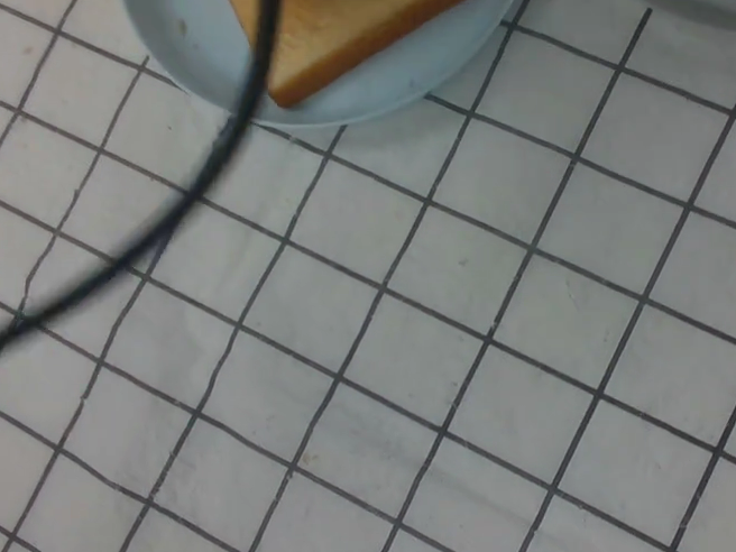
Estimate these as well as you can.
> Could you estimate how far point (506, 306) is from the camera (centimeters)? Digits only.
40.0
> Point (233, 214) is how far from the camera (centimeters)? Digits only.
44.3
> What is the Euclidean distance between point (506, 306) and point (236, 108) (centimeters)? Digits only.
14.2
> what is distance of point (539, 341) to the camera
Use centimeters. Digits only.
39.3
